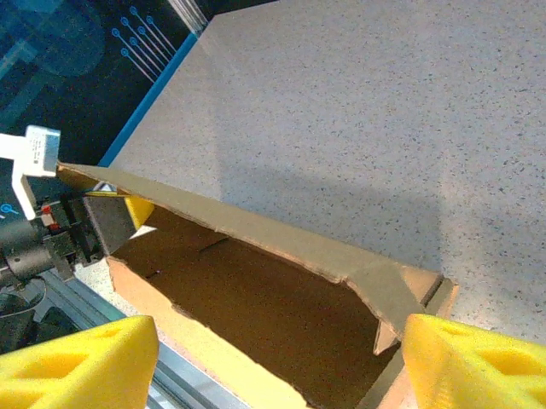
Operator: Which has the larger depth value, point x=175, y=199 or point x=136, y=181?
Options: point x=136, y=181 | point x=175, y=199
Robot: point x=136, y=181
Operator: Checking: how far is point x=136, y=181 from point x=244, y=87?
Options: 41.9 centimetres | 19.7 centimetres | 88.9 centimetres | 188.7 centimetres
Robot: 41.9 centimetres
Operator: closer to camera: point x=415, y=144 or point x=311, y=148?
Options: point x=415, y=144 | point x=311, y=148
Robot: point x=415, y=144
